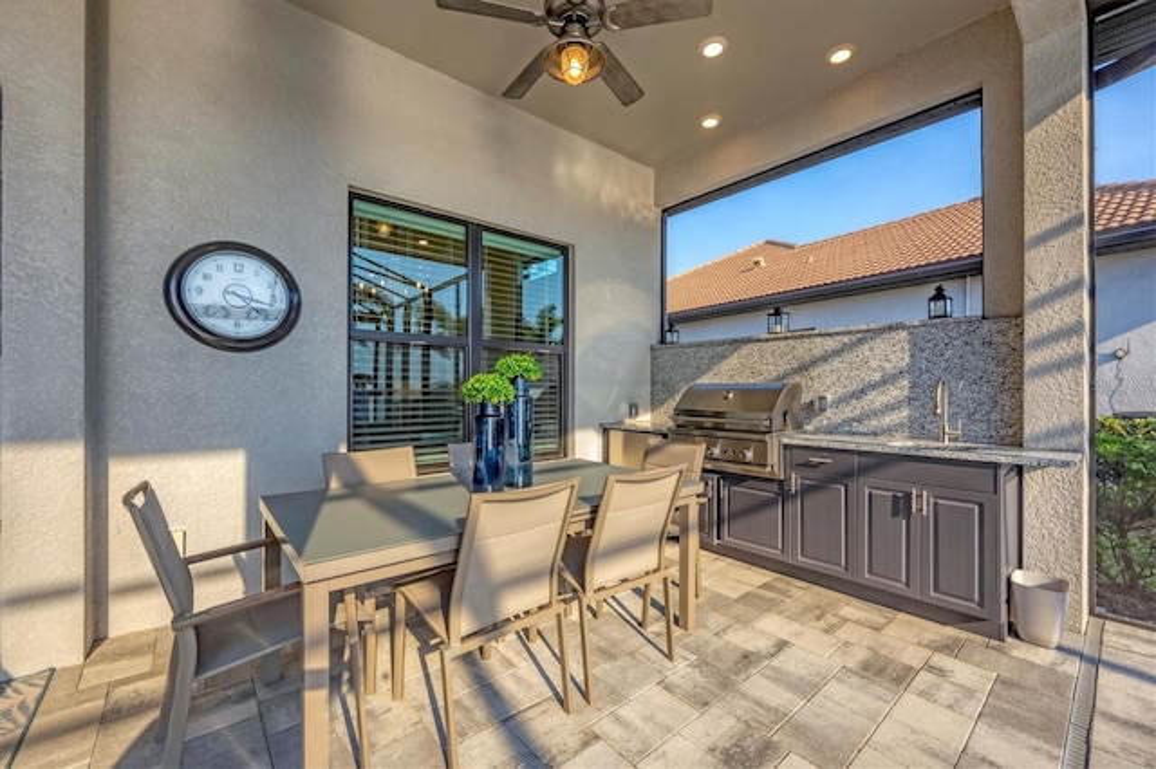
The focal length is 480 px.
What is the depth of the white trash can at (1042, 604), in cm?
217.8
